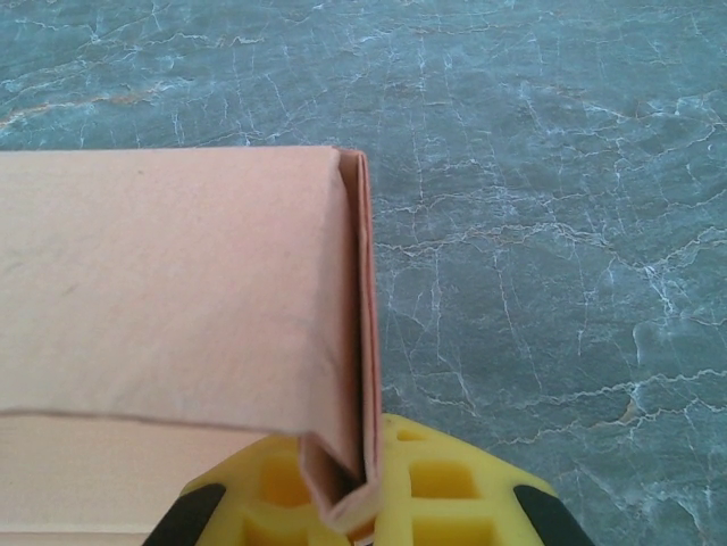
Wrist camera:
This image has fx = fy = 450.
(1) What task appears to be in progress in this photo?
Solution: The gripper appears to be handling a folded flap of cardboard.
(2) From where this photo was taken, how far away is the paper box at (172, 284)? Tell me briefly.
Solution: 6.1 cm.
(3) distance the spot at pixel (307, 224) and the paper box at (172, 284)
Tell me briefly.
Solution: Around 2.1 cm.
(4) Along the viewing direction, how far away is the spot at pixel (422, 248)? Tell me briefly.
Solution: The camera is 16.9 cm from the spot at pixel (422, 248).
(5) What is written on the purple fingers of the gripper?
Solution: The fingers are yellow, with no visible writing.
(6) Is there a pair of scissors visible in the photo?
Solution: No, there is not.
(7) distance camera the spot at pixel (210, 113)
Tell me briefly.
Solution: I'd say 20.9 cm.
